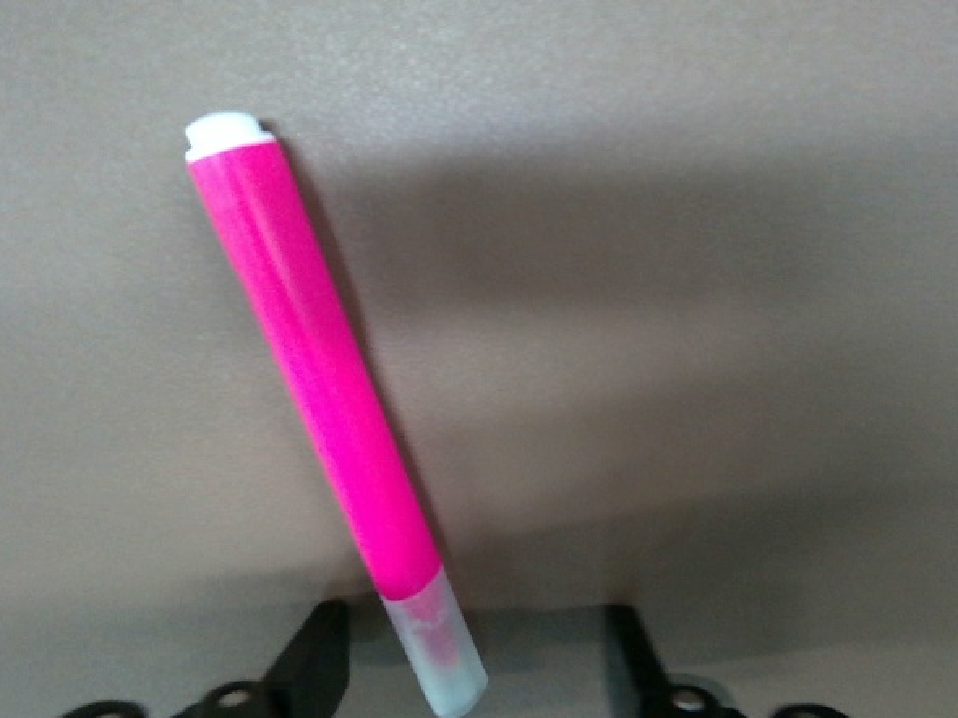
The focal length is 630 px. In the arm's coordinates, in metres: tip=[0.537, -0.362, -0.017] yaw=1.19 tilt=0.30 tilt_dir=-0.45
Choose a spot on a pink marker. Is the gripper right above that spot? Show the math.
Pink marker: at (240, 170)
Spot straight below the gripper: (474, 633)
Offset right in the image ≈ -0.035 m
Offset up in the image ≈ 0.116 m
Image right, in the arm's axes = (cos(yaw), sin(yaw)) = (cos(1.19), sin(1.19)) = (0.372, 0.928)
Image up, in the arm's axes = (-sin(yaw), cos(yaw)) = (-0.928, 0.372)
Move = offset right × image right + offset up × image up = -0.035 × (0.372, 0.928) + 0.116 × (-0.928, 0.372) = (-0.121, 0.011) m
New position = tip + move = (0.537, -0.362) + (-0.121, 0.011) = (0.416, -0.351) m
Distance to move = √((-0.121)² + 0.011²) = 0.121 m
Lined up (within 0.02 m)? 0.121 ≥ 0.02, so no
